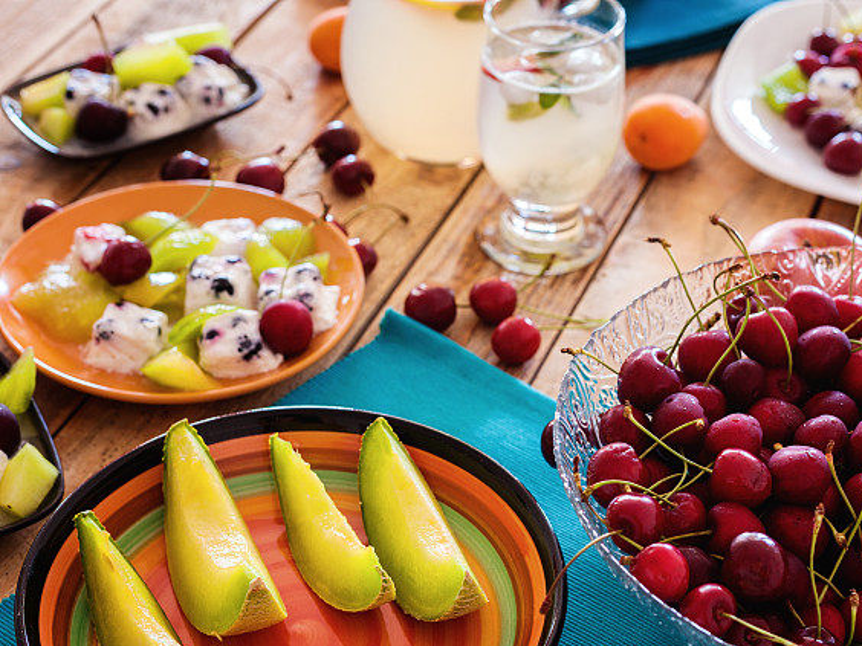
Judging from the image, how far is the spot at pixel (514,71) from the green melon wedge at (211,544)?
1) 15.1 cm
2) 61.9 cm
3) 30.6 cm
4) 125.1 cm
3) 30.6 cm
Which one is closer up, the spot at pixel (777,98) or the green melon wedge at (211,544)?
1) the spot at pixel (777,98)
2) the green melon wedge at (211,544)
2) the green melon wedge at (211,544)
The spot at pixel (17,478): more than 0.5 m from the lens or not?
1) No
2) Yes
2) Yes
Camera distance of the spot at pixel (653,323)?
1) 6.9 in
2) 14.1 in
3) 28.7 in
3) 28.7 in
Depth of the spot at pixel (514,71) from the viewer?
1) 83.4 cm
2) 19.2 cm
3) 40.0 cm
1) 83.4 cm
